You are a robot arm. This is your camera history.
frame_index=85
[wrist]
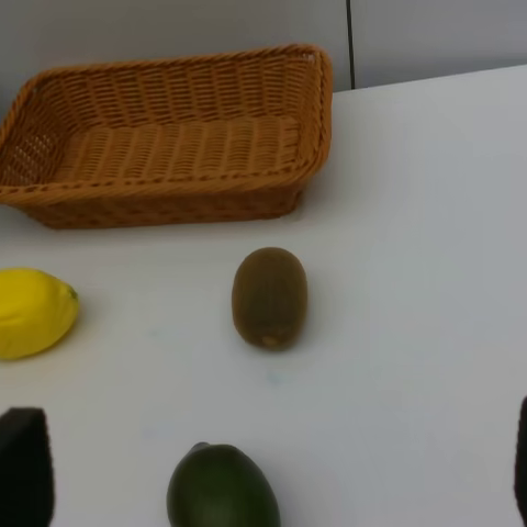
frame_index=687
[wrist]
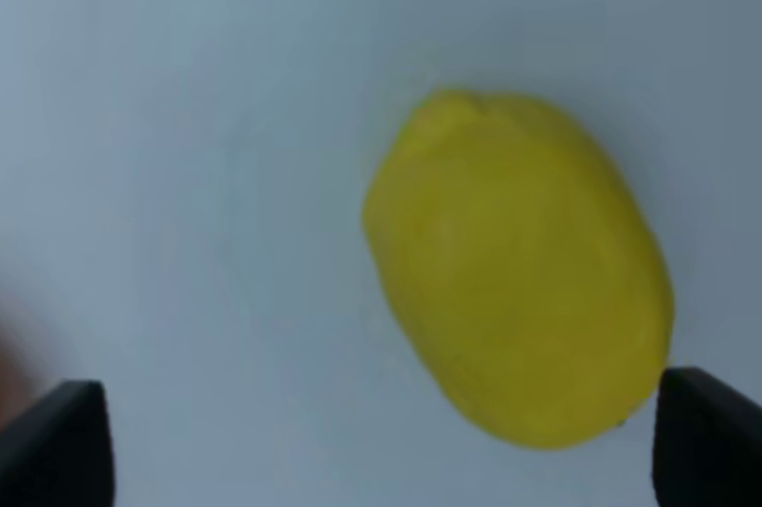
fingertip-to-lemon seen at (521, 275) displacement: 3 centimetres right, then 0 centimetres up, then 4 centimetres forward
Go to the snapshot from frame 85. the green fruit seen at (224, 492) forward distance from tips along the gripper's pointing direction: 17 centimetres
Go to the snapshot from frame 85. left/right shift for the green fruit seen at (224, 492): 2 centimetres left
